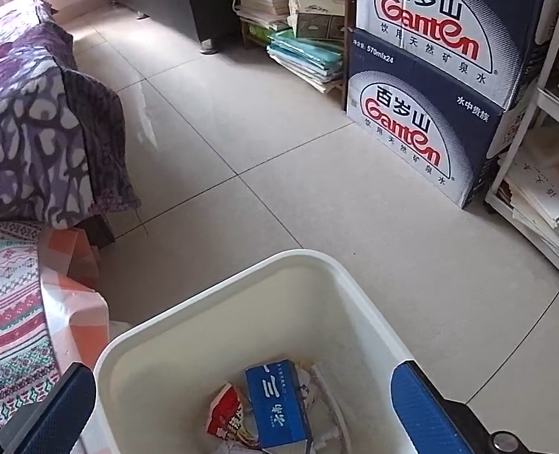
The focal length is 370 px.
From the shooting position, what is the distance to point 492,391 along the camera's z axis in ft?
1.490

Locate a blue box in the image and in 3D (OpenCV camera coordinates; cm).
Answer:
(275,405), at (-0.1, 20.6, 38.8)

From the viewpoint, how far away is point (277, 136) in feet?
2.654

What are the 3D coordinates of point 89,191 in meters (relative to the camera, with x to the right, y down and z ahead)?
(-0.267, -0.056, 0.469)

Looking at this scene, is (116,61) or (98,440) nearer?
(98,440)

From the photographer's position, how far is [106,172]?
1.555 ft

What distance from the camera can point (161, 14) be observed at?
3.830 ft

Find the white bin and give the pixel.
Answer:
(150, 346)

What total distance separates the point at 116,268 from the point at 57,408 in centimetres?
58.4

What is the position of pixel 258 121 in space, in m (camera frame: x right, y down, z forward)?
(-0.048, -0.254, 0.851)

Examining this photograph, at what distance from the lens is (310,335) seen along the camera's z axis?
1.243 feet

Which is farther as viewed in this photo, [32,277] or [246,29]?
[246,29]

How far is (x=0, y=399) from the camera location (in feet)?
0.704

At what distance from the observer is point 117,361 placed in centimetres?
25.0

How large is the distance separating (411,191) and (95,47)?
1.416 m

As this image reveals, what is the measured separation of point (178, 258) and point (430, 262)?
43.8cm

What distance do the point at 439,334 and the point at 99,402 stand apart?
48.8 cm

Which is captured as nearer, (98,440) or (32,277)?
(98,440)

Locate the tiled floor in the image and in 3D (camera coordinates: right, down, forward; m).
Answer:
(304, 187), at (0.050, -0.077, 0.710)

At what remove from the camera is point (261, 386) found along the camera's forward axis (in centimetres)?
40.1
